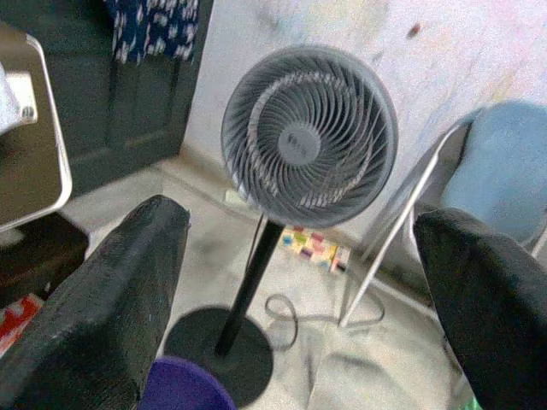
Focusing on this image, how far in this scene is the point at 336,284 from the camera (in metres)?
1.290

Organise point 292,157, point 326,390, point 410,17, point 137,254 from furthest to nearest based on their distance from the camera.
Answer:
point 410,17 → point 326,390 → point 292,157 → point 137,254

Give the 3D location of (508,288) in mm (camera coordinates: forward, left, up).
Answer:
(63, -44, -16)

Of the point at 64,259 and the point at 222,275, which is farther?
the point at 222,275

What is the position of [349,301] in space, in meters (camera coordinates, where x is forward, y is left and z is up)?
(1.244, -0.280, -0.368)

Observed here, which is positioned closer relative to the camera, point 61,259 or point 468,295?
point 468,295

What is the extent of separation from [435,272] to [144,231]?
74 millimetres

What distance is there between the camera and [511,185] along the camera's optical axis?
104.1cm

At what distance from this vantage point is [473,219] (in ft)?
0.275

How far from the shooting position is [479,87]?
1.137 metres

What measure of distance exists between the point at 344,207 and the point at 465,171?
0.797 meters

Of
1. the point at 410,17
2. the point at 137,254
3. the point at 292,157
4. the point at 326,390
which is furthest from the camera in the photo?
the point at 410,17

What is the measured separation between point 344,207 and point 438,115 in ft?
2.994

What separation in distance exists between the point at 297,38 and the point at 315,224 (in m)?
1.001

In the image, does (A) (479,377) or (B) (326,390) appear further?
(B) (326,390)

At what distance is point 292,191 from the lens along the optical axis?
1.752 ft

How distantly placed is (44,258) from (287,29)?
113.9 cm

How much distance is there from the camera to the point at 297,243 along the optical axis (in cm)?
141.8

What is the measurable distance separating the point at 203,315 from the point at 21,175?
695 millimetres

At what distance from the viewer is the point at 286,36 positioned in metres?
1.295

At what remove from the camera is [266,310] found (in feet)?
3.590

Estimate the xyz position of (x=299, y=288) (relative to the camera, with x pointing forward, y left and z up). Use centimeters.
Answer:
(121.9, -9.7, -31.4)

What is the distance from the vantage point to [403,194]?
1350mm
